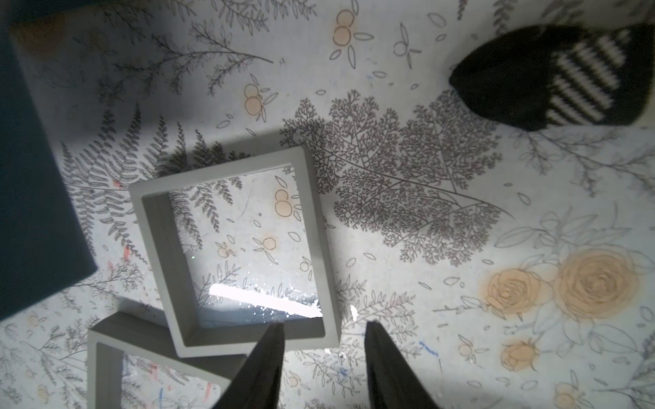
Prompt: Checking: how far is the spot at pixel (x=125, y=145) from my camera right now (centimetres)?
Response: Somewhere near 15.2 cm.

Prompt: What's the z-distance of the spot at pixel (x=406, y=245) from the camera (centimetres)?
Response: That's 13.7 cm.

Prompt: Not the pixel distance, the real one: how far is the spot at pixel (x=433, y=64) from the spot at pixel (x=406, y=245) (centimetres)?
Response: Looks like 9.3 cm.

